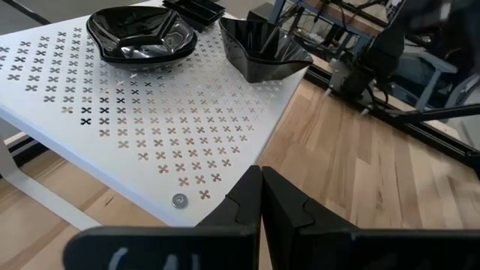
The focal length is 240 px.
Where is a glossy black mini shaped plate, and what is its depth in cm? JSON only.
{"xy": [253, 43], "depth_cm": 30.2}
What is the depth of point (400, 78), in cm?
174.3
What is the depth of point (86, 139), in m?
0.156
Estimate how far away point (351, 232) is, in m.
0.038
